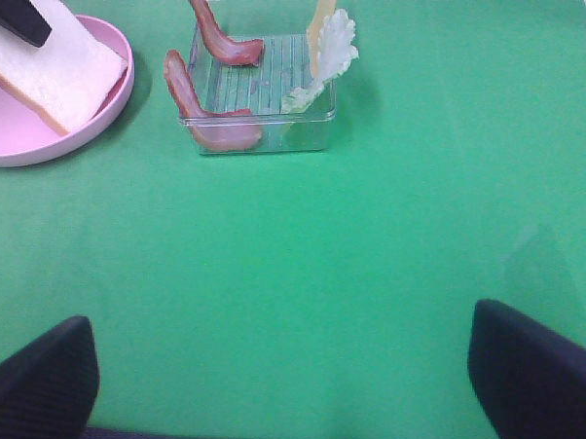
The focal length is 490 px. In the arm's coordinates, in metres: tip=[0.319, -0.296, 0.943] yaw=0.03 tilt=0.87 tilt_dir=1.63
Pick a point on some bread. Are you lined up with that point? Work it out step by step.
Bread: at (63, 80)
Going straight down, the gripper lands at: (279, 430)
Error right in the picture: about -0.202 m
Error up in the picture: about 0.311 m
Picture right, in the arm's axes = (cos(yaw), sin(yaw)) = (cos(0.03), sin(0.03)) = (1.000, 0.030)
Picture up, in the arm's axes = (-sin(yaw), cos(yaw)) = (-0.030, 1.000)
Move = error right * picture right + error up * picture up = -0.202 * (1.000, 0.030) + 0.311 * (-0.030, 1.000) = (-0.211, 0.305) m
New position = tip + move = (0.319, -0.296) + (-0.211, 0.305) = (0.108, 0.009) m
Length of the move = sqrt((-0.211)^2 + 0.305^2) = 0.371 m
Lined up (within 0.02 m)? 0.371 >= 0.02, so no
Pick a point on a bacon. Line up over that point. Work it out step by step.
Bacon: at (232, 53)
Going straight down, the gripper lands at: (279, 430)
Error right in the picture: about -0.043 m
Error up in the picture: about 0.361 m
Picture right, in the arm's axes = (cos(yaw), sin(yaw)) = (cos(0.03), sin(0.03)) = (1.000, 0.030)
Picture up, in the arm's axes = (-sin(yaw), cos(yaw)) = (-0.030, 1.000)
Move = error right * picture right + error up * picture up = -0.043 * (1.000, 0.030) + 0.361 * (-0.030, 1.000) = (-0.054, 0.360) m
New position = tip + move = (0.319, -0.296) + (-0.054, 0.360) = (0.265, 0.064) m
Length of the move = sqrt((-0.054)^2 + 0.360^2) = 0.364 m
Already lined up (within 0.02 m)? 0.364 >= 0.02, so no
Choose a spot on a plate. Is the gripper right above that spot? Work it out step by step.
Plate: at (5, 135)
Going straight down, the gripper lands at: (279, 430)
Error right in the picture: about -0.257 m
Error up in the picture: about 0.265 m
Picture right, in the arm's axes = (cos(yaw), sin(yaw)) = (cos(0.03), sin(0.03)) = (1.000, 0.030)
Picture up, in the arm's axes = (-sin(yaw), cos(yaw)) = (-0.030, 1.000)
Move = error right * picture right + error up * picture up = -0.257 * (1.000, 0.030) + 0.265 * (-0.030, 1.000) = (-0.265, 0.257) m
New position = tip + move = (0.319, -0.296) + (-0.265, 0.257) = (0.054, -0.039) m
Length of the move = sqrt((-0.265)^2 + 0.257^2) = 0.369 m
Lined up (within 0.02 m)? 0.369 >= 0.02, so no
